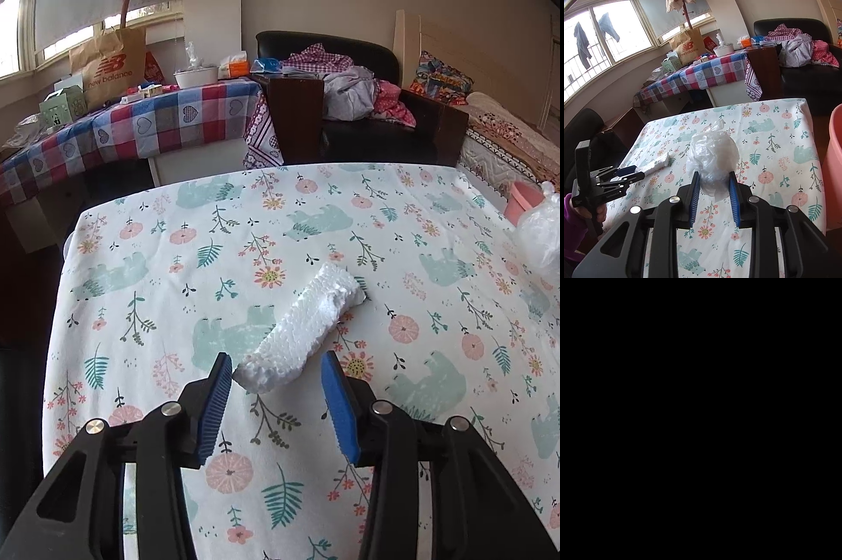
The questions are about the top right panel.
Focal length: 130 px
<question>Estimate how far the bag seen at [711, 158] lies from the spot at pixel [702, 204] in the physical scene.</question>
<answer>11.5 centimeters</answer>
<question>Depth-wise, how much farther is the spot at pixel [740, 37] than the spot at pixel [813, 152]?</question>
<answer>87.2 centimeters</answer>
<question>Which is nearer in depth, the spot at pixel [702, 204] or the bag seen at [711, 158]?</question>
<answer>the bag seen at [711, 158]</answer>
